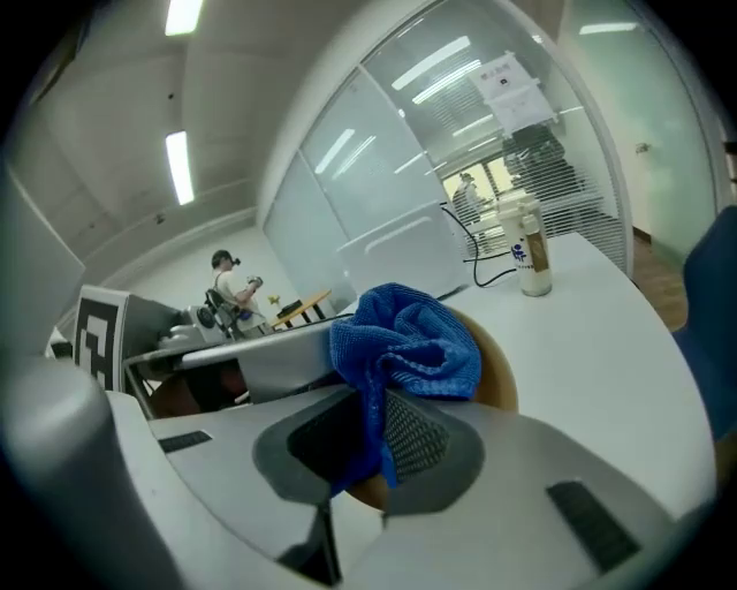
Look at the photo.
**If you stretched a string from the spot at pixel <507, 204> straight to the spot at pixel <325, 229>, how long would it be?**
about 1861 millimetres

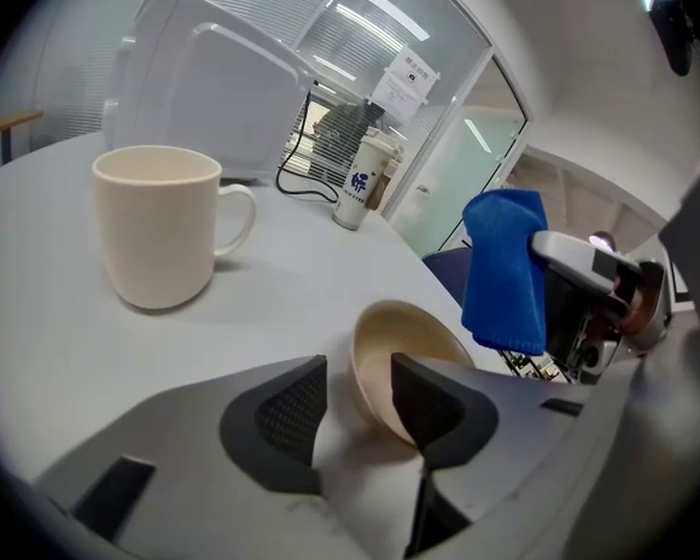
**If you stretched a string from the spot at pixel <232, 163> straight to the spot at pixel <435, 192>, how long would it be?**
about 1929 millimetres

